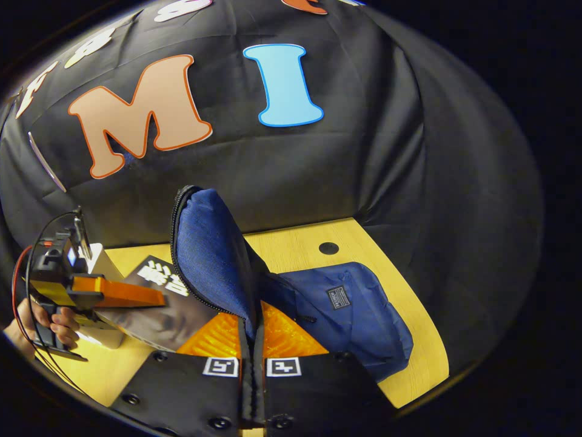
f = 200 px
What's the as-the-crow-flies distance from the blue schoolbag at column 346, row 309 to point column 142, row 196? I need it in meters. 0.603 meters
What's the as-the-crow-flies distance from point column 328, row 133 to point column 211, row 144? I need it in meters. 0.296 meters
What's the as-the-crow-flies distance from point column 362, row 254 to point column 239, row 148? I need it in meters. 0.443 meters
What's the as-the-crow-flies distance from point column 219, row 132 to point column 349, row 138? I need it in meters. 0.337 meters
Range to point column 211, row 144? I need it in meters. 0.405 meters
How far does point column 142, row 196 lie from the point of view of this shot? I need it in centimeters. 43.6 centimeters
